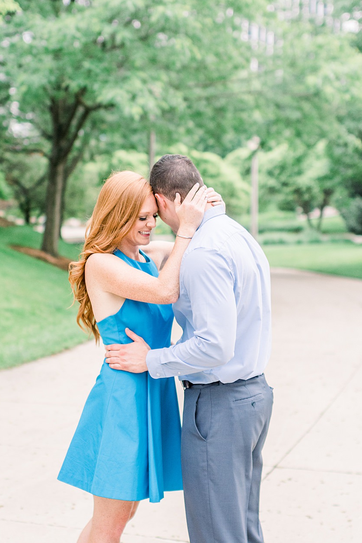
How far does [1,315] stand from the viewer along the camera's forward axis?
11563mm

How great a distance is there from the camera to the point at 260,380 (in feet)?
10.0

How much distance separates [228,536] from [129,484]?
1.27 ft

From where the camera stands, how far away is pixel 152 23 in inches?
577

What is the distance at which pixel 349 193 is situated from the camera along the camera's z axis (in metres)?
46.0

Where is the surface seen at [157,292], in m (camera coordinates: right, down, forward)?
(-0.08, 0.07, 2.92)

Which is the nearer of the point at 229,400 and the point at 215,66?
the point at 229,400

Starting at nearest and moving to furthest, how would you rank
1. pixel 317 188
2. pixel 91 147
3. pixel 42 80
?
pixel 42 80
pixel 91 147
pixel 317 188

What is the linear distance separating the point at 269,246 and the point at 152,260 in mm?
43117

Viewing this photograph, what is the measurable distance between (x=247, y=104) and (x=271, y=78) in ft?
2.72

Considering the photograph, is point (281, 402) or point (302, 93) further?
point (302, 93)

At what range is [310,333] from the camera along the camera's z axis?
40.2 ft

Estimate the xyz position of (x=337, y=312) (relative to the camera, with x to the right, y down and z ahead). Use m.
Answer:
(2.74, 0.72, 14.88)

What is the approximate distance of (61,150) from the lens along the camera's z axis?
65.7 feet

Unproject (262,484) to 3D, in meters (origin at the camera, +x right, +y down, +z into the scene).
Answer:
(0.52, 1.36, 5.44)

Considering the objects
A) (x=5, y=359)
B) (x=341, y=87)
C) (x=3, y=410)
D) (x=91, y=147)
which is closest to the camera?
(x=3, y=410)

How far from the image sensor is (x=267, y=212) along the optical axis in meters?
57.8

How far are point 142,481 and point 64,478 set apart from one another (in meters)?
0.31

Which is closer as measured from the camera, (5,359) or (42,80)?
(5,359)

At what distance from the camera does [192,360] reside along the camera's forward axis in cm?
281

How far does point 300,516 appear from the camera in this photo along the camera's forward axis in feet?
15.9

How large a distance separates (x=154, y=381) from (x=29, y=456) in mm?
2999

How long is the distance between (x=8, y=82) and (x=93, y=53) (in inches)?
146
